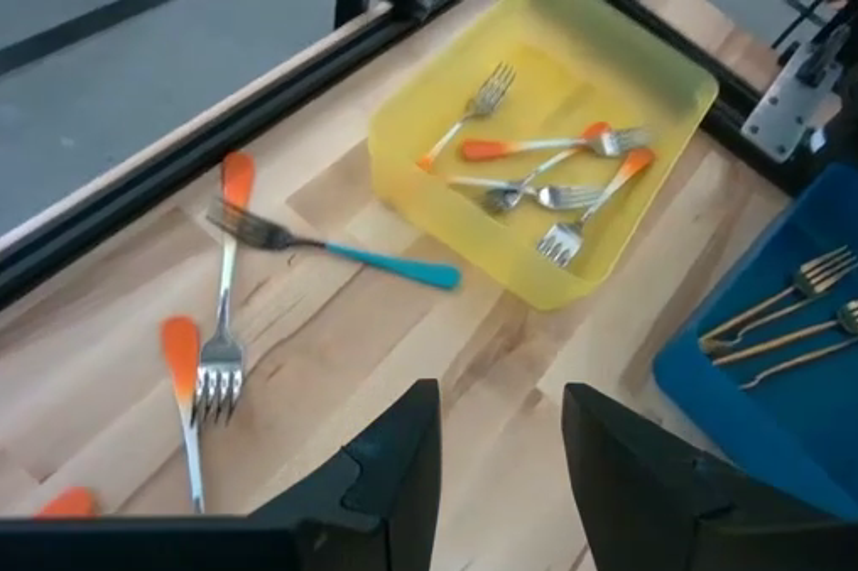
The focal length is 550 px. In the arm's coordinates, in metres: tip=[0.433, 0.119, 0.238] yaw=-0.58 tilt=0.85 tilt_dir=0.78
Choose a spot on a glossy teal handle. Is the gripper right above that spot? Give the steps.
Glossy teal handle: at (439, 276)
Where the gripper would land: (375, 525)
Offset right in the picture ≈ 0.034 m
Offset up in the picture ≈ 0.166 m
Picture right, in the arm's axes = (cos(yaw), sin(yaw)) = (cos(-0.58), sin(-0.58)) = (0.836, -0.548)
Picture up, in the arm's axes = (-sin(yaw), cos(yaw)) = (0.548, 0.836)
Move = offset right × picture right + offset up × picture up = 0.034 × (0.836, -0.548) + 0.166 × (0.548, 0.836) = (0.119, 0.120) m
Target = tip + move = (0.433, 0.119) + (0.119, 0.120) = (0.552, 0.239) m
Distance to move = √(0.119² + 0.120²) = 0.169 m
Lined up (within 0.02 m)? 0.169 ≥ 0.02, so no
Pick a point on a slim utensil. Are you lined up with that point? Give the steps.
Slim utensil: at (255, 230)
Where the gripper would land: (375, 525)
Offset right in the picture ≈ -0.094 m
Offset up in the picture ≈ 0.184 m
Picture right, in the arm's axes = (cos(yaw), sin(yaw)) = (cos(-0.58), sin(-0.58)) = (0.836, -0.548)
Picture up, in the arm's axes = (-sin(yaw), cos(yaw)) = (0.548, 0.836)
Move = offset right × picture right + offset up × picture up = -0.094 × (0.836, -0.548) + 0.184 × (0.548, 0.836) = (0.022, 0.205) m
Target = tip + move = (0.433, 0.119) + (0.022, 0.205) = (0.455, 0.324) m
Distance to move = √(0.022² + 0.205²) = 0.206 m
Lined up (within 0.02 m)? 0.206 ≥ 0.02, so no
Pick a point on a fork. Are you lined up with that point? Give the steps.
Fork: at (480, 107)
Where the gripper would land: (375, 525)
Offset right in the picture ≈ 0.063 m
Offset up in the picture ≈ 0.328 m
Picture right, in the arm's axes = (cos(yaw), sin(yaw)) = (cos(-0.58), sin(-0.58)) = (0.836, -0.548)
Picture up, in the arm's axes = (-sin(yaw), cos(yaw)) = (0.548, 0.836)
Move = offset right × picture right + offset up × picture up = 0.063 × (0.836, -0.548) + 0.328 × (0.548, 0.836) = (0.232, 0.240) m
Target = tip + move = (0.433, 0.119) + (0.232, 0.240) = (0.665, 0.359) m
Distance to move = √(0.232² + 0.240²) = 0.334 m
Lined up (within 0.02 m)? 0.334 ≥ 0.02, so no
